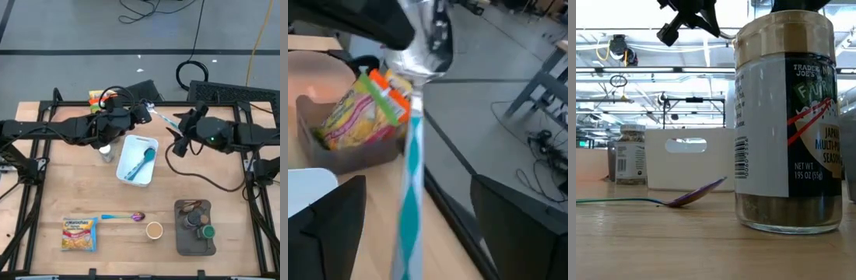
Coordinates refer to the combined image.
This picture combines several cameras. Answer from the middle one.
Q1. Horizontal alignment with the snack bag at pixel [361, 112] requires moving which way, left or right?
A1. left

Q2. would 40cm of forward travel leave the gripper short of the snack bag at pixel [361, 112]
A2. no

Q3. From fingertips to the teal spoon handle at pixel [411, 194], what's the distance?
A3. 0.005m

